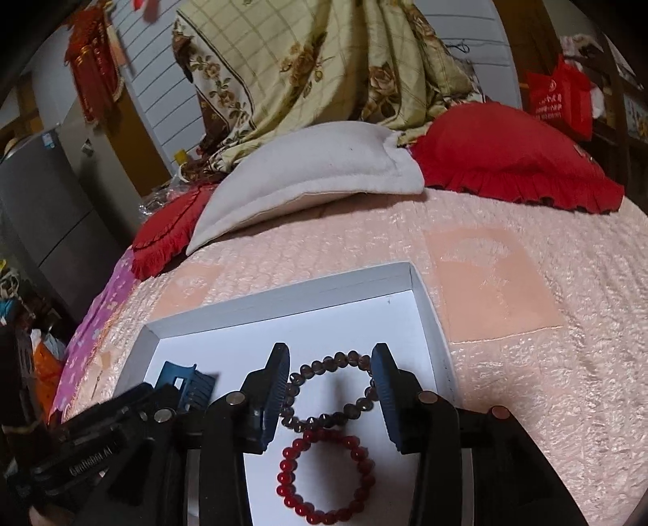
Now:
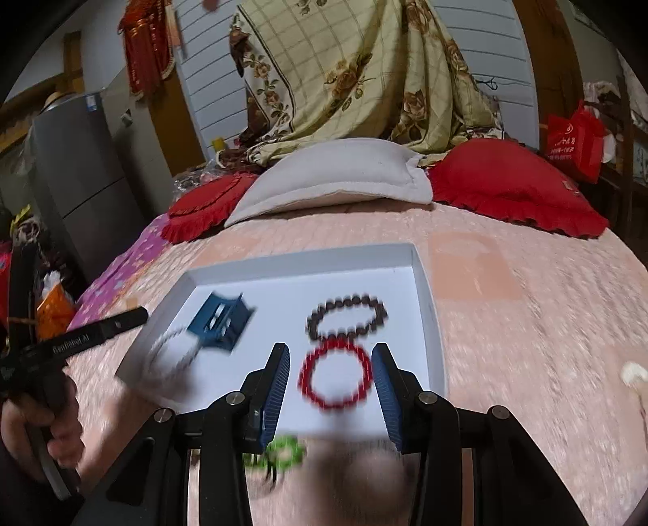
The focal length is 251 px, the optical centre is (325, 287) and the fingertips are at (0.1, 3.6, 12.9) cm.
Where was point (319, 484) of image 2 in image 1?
out of view
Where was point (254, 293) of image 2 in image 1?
[216, 352]
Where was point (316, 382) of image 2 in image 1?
[300, 487]
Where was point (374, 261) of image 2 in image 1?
[360, 292]
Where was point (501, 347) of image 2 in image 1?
[542, 404]
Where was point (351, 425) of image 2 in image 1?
out of view
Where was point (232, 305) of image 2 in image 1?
[189, 376]
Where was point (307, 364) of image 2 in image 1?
[285, 461]
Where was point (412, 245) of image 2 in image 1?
[410, 264]
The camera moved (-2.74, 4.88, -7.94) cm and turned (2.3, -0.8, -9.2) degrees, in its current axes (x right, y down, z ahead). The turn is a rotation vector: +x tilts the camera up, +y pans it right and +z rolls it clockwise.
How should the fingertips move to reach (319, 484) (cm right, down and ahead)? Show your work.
Same point in image 1: out of view, so can't triangulate
Depth ~ 13.3 cm
Right of the camera ~ -0.5 cm
Down from the camera ~ 13.6 cm
Offset = (right, down, depth) - fingertips = (-0.5, 13.6, 13.3) - (0.1, 3.6, 12.9) = (-0.6, 10.0, 0.4) cm
Would the fingertips close on that exact spot? no
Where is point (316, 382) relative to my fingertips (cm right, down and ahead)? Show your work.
Same point in image 1: (300, 487)
Lens distortion: too large to triangulate
Depth ~ 19.9 cm
Right of the camera ~ -0.8 cm
Down from the camera ~ 7.9 cm
Offset = (right, down, depth) - fingertips = (-0.8, 7.9, 19.9) - (0.1, 3.6, 12.9) = (-0.9, 4.3, 7.0) cm
Would the fingertips close on that exact spot? no
